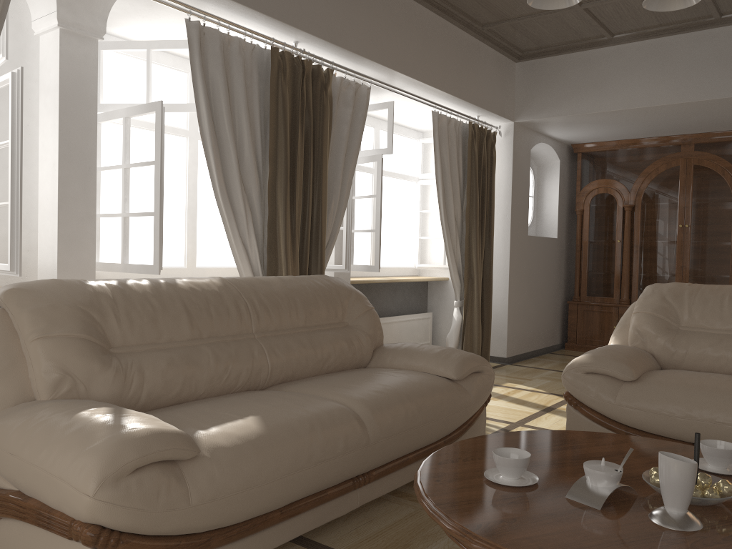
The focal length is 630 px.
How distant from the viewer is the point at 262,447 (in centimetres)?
191

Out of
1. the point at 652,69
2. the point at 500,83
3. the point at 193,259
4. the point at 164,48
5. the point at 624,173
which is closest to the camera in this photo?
the point at 164,48

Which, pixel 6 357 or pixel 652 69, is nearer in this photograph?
pixel 6 357

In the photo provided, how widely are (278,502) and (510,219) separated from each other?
4.57 metres

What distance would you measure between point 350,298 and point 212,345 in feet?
3.12

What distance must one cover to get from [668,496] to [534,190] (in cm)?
580

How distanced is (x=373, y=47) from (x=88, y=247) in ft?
7.33

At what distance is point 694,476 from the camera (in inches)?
58.4

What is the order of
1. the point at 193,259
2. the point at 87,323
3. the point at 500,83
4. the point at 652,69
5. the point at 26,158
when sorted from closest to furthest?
the point at 87,323, the point at 26,158, the point at 193,259, the point at 652,69, the point at 500,83

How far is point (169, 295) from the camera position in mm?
2423

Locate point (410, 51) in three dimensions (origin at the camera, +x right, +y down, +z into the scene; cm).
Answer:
(32, -161, 457)

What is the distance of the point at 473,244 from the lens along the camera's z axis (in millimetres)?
5574

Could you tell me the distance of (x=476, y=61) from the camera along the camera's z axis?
5358 mm

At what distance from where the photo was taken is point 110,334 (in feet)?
7.11

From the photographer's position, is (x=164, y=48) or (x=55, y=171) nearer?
(x=55, y=171)

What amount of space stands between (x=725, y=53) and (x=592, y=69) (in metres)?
1.02

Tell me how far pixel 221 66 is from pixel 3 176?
126 cm

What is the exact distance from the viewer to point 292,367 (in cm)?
272

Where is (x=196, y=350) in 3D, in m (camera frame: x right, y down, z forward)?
(-0.64, 0.29, 2.38)

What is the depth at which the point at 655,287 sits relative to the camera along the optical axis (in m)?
3.60

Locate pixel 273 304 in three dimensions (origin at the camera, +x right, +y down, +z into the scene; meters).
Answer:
(-0.41, 0.13, 2.79)

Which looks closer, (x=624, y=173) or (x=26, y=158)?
(x=26, y=158)

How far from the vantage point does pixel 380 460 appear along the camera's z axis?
236 centimetres
